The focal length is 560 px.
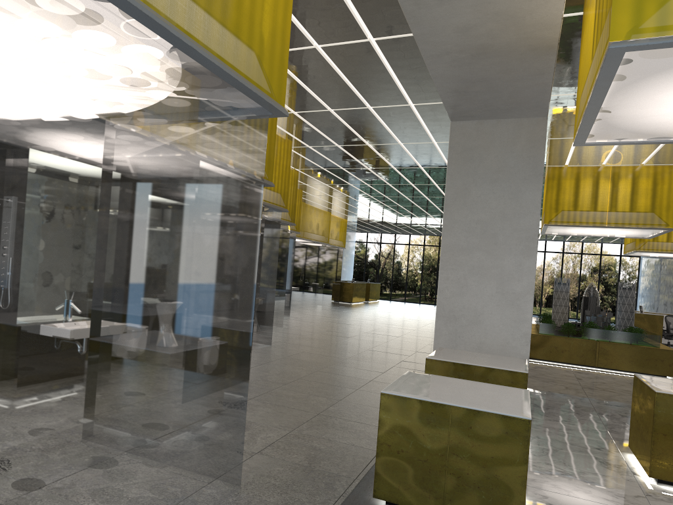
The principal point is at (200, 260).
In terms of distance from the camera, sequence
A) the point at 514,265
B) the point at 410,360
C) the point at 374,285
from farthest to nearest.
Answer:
1. the point at 374,285
2. the point at 410,360
3. the point at 514,265

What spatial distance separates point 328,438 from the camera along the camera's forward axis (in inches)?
301

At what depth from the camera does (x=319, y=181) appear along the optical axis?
2323 cm

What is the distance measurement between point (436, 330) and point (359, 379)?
2.06m

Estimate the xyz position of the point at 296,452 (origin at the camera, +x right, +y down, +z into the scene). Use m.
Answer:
(1.19, 2.39, 6.99)

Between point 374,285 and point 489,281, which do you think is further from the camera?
point 374,285

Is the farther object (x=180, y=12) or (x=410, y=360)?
(x=410, y=360)

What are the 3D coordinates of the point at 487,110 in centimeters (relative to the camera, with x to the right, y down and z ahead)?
(516, -269, 1003)

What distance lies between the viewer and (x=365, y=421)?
28.5ft

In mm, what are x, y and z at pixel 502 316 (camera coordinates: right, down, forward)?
(5572, 1025, 10348)

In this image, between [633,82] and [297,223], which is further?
[297,223]

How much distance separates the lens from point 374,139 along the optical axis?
15133mm

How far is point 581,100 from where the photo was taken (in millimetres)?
6305

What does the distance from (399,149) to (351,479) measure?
39.5ft

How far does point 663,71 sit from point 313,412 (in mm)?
6255

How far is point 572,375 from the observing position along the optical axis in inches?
588

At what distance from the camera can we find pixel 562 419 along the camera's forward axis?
32.3 ft

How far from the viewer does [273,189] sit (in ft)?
49.8

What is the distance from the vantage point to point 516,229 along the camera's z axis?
33.8 ft

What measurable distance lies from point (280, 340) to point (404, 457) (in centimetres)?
1190

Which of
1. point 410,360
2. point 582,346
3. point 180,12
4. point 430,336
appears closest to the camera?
point 180,12

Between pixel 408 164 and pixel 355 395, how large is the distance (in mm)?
10193

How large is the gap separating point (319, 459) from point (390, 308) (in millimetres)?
33976
